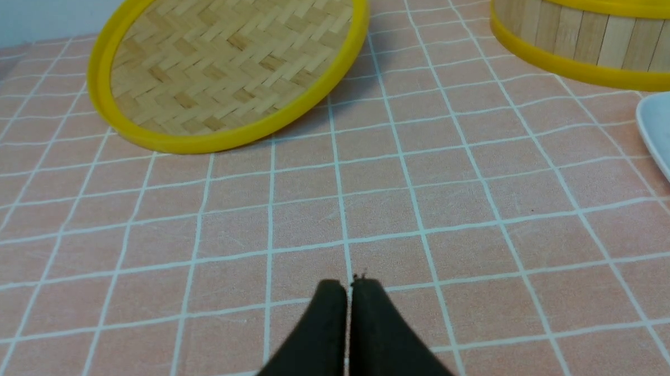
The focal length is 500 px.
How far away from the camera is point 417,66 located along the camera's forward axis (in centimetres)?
45.6

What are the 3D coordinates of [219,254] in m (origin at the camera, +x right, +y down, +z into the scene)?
(-0.071, 0.041, 0.313)

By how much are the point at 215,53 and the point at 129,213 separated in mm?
188

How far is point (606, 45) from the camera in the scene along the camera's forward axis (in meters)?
0.383

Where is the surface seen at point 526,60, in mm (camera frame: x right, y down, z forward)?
(166, -111, 440)

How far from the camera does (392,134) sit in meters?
0.386

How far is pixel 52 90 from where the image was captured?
1.602 feet

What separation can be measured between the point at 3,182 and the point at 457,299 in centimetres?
34.7

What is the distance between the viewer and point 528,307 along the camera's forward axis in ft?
0.862

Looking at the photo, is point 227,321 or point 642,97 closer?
point 227,321

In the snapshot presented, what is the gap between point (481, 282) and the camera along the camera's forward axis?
0.277m

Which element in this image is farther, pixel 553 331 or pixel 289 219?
pixel 289 219

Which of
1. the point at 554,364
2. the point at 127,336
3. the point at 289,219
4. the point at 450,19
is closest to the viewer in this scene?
the point at 554,364

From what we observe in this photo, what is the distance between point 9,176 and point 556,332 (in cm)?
39.8

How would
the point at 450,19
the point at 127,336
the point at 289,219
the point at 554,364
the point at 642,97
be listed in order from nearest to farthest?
the point at 554,364 → the point at 127,336 → the point at 289,219 → the point at 642,97 → the point at 450,19

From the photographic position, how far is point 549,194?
321 millimetres

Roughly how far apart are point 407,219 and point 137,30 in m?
0.335

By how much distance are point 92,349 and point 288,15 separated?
0.327 m

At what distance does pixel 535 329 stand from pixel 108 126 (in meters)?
0.366

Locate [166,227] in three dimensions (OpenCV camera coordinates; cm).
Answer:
(-11.2, 2.6, 33.6)

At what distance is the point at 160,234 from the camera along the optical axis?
1.089ft

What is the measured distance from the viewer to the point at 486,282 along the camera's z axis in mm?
277

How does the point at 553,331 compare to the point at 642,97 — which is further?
the point at 642,97
